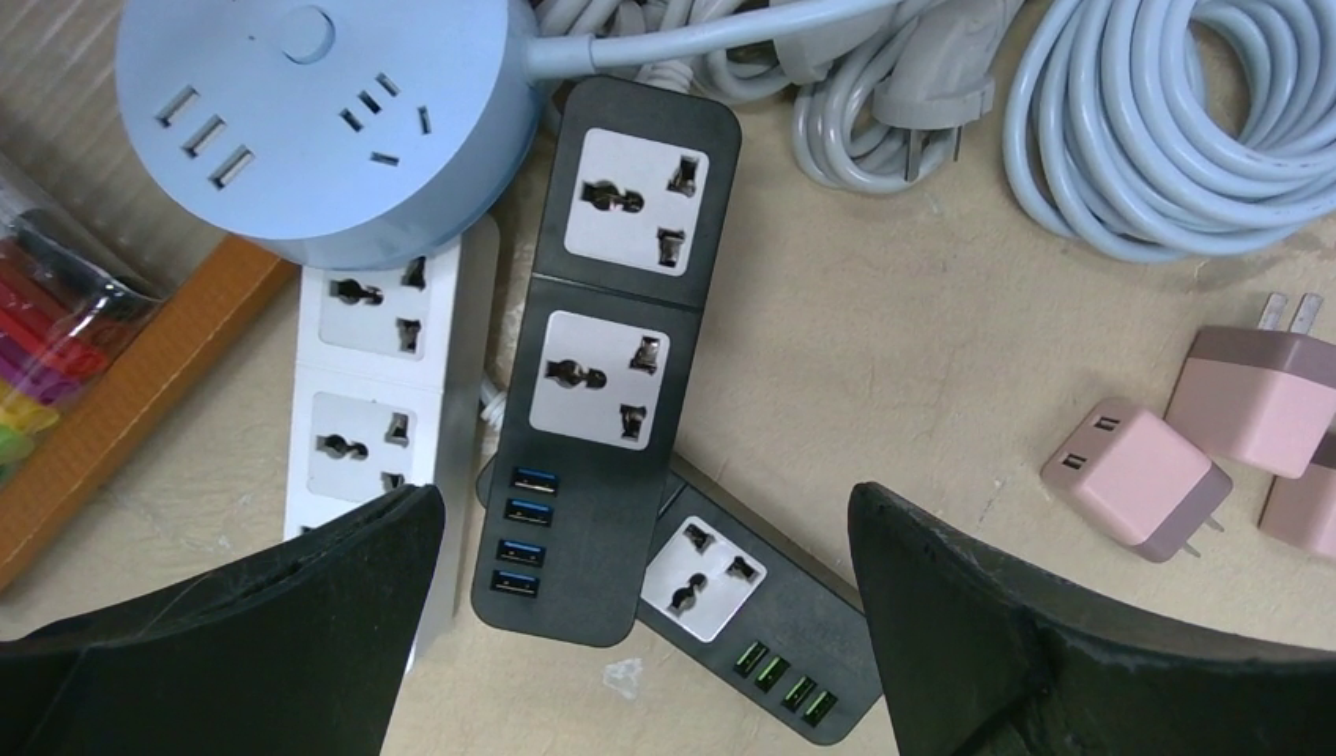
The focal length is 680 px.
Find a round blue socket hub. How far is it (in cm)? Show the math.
Position in the image: (323, 111)
Edges: (128, 135), (533, 135)
Size in pixels = 533 - 128 = 405 px
Actual size ≈ 10.5 cm
Distance from the camera = focal length × actual size / size in pixels = 680 × 10.5 / 405 = 17.6 cm
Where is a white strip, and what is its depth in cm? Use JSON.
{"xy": [371, 363], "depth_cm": 20.8}
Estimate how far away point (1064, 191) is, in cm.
22.2
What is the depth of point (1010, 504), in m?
0.26
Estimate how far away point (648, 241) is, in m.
0.18
